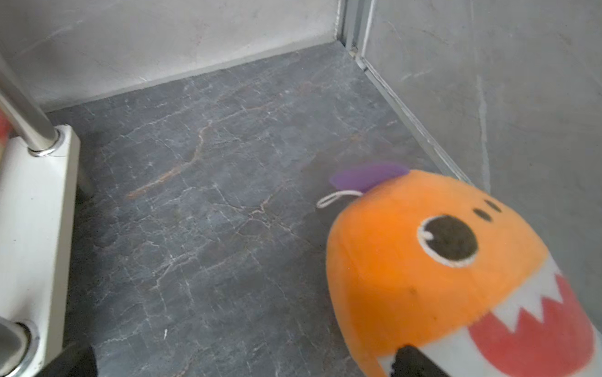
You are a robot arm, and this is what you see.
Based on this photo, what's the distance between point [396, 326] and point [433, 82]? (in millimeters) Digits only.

299

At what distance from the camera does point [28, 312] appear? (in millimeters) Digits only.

154

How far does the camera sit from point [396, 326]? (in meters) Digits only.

0.147

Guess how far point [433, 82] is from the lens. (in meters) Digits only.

0.373

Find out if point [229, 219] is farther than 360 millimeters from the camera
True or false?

False

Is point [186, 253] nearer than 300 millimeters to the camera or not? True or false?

True

